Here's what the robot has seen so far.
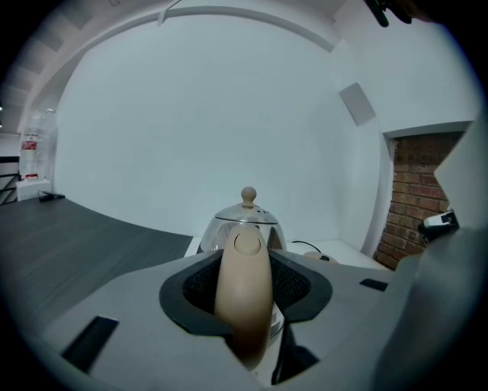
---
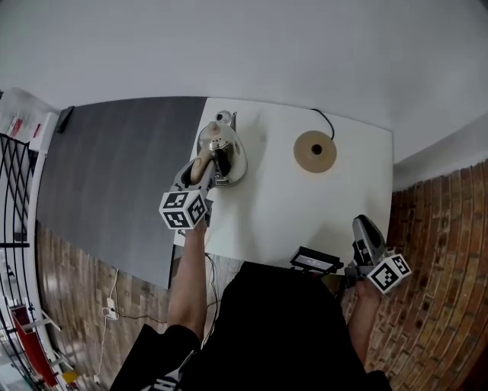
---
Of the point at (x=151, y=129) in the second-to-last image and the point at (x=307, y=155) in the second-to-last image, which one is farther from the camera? the point at (x=307, y=155) in the second-to-last image
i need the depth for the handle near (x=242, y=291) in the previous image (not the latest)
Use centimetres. roughly 6.6 centimeters
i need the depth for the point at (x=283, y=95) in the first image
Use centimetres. roughly 37.0 centimeters
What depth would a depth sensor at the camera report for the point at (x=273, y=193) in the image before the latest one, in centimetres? roughly 41.7 centimeters
